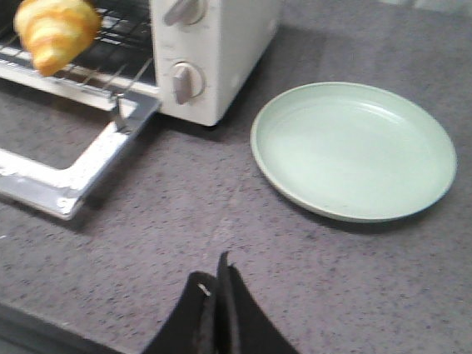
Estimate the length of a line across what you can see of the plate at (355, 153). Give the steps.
Actual span ~ 19.4 cm
Edges: (251, 132), (454, 173)
Apparent span = sqrt((454 - 251)**2 + (173 - 132)**2) = 207 px
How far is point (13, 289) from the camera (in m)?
0.339
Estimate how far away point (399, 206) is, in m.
0.383
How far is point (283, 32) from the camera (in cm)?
60.0
